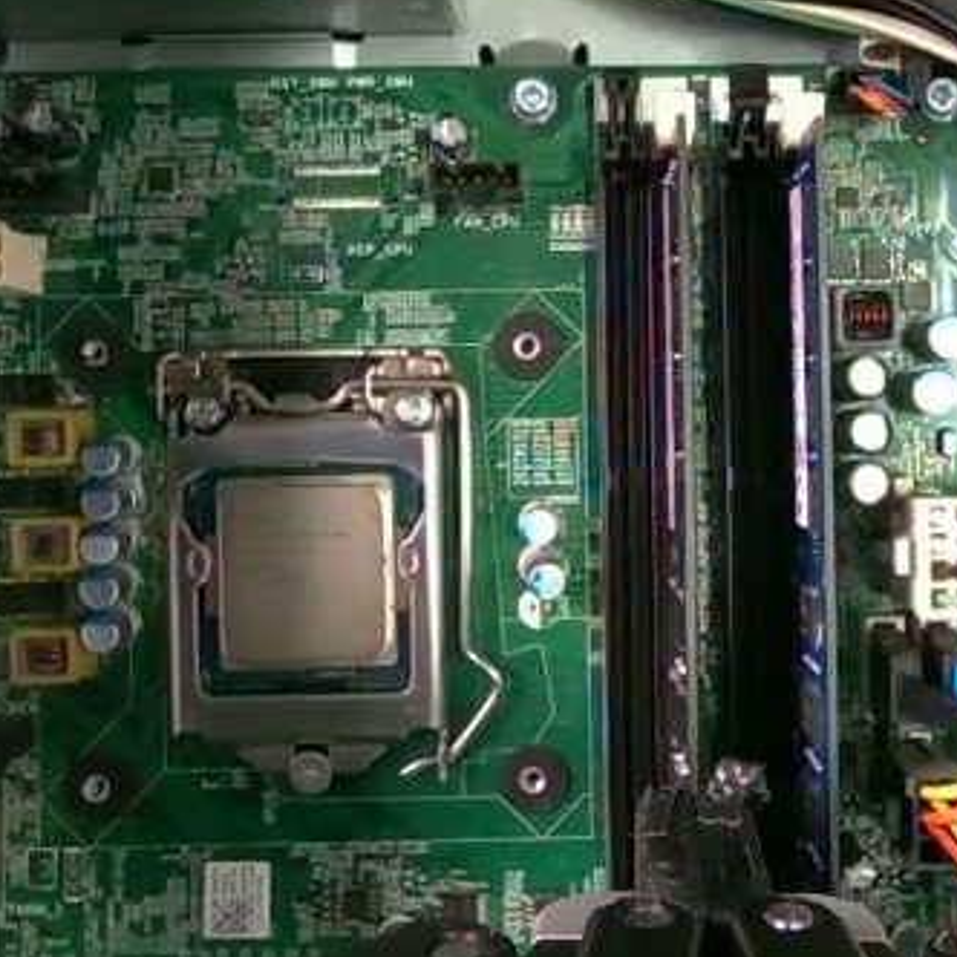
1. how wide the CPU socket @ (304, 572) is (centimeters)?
Something like 4.8 cm.
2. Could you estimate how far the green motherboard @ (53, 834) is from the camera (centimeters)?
Around 19.6 cm.
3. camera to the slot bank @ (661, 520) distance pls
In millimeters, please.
Close to 197 mm.
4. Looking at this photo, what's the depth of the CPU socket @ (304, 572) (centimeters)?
It's about 19.3 cm away.
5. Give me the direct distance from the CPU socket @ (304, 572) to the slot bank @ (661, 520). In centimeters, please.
Straight line: 6.1 cm.
